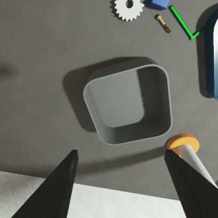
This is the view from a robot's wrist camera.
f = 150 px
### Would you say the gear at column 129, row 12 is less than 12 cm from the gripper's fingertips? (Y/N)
N

